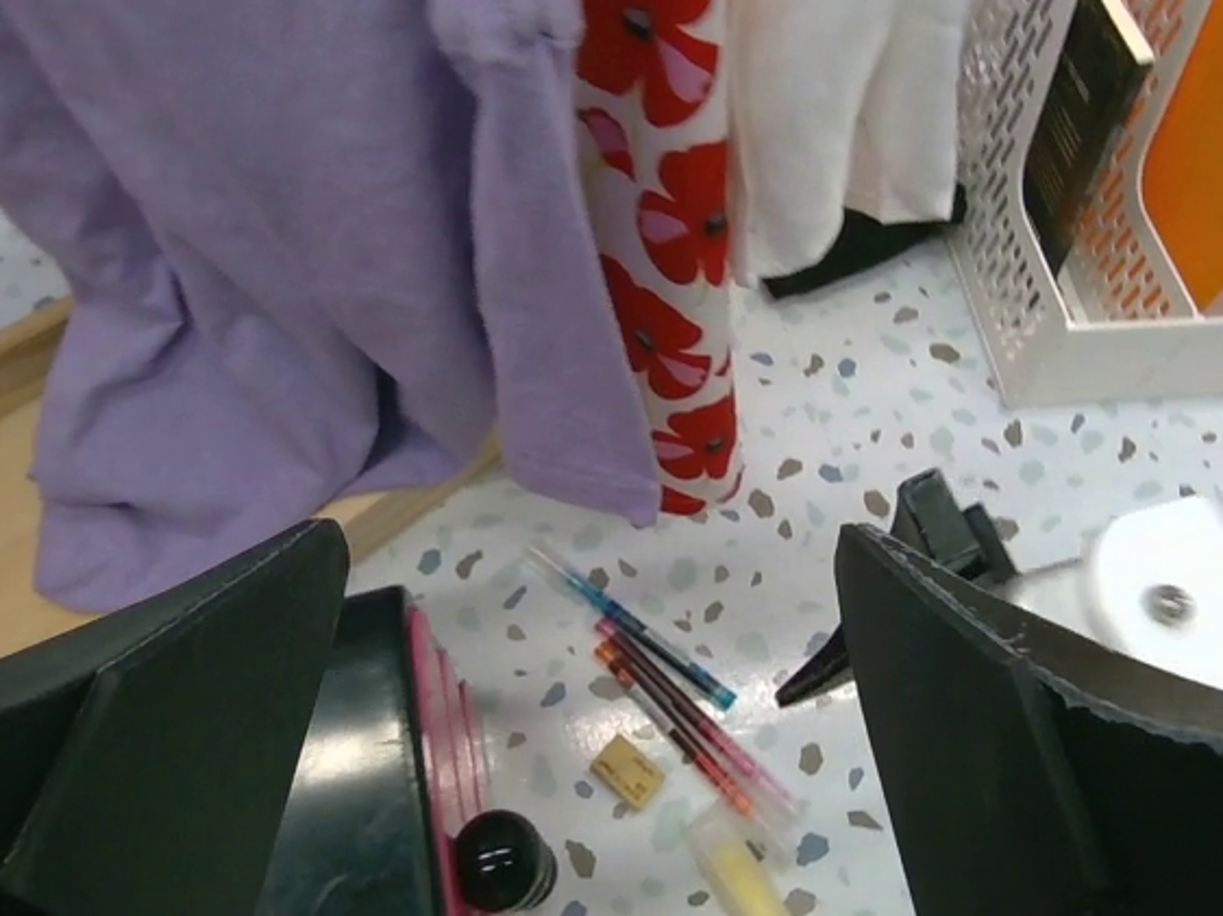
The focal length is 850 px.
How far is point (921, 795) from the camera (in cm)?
10.6
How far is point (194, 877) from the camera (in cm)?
9.5
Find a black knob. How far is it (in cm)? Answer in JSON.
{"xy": [508, 871], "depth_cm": 26.9}
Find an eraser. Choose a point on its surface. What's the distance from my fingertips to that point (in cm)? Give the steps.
Where the fingertips would meet: at (589, 541), depth ≈ 14.8 cm
Eraser: at (625, 769), depth ≈ 42.2 cm
Forward = object depth - fingertip depth = 42.2 - 14.8 = 27.4 cm
Right of the fingertips ≈ 0.3 cm
Down from the fingertips ≈ 15.9 cm
Straight-line distance = √(forward² + right² + down²) = √(27.4² + 0.3² + 15.9²) = 31.7 cm
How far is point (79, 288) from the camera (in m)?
0.47
